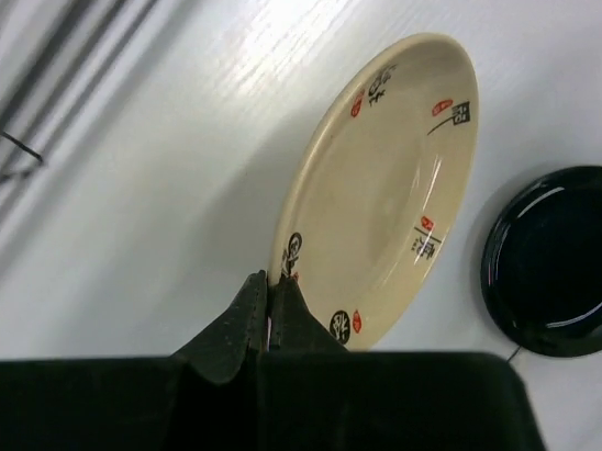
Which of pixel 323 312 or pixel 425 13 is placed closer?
pixel 323 312

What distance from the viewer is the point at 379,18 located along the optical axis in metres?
0.280

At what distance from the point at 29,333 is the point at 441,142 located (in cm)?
28.8

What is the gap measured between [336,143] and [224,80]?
0.464 ft

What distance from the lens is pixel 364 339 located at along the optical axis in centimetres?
21.9

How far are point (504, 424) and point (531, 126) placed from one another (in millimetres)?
334

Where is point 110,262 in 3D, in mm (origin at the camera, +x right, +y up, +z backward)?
(-128, -25, -285)

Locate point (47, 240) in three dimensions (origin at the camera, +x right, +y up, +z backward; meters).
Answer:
(-0.164, -0.010, -0.275)

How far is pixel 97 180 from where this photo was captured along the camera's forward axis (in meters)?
0.272

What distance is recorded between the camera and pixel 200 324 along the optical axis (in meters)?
0.306

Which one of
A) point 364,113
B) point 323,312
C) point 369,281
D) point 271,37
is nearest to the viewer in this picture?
point 364,113

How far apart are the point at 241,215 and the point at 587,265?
0.905 ft

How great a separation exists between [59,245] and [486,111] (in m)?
0.305

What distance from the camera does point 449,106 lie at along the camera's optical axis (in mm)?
200

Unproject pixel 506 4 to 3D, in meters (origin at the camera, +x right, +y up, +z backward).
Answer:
(0.139, 0.149, -0.292)

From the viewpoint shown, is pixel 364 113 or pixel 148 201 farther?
pixel 148 201

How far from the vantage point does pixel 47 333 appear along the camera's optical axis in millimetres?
289

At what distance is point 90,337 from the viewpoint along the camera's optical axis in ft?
0.966

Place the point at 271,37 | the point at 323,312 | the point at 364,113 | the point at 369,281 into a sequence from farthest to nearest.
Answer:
the point at 271,37 > the point at 369,281 > the point at 323,312 > the point at 364,113

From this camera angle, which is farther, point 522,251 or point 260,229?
point 522,251

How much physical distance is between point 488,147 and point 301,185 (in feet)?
0.743

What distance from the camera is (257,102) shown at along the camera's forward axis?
0.914 ft

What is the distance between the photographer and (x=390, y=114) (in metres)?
0.181
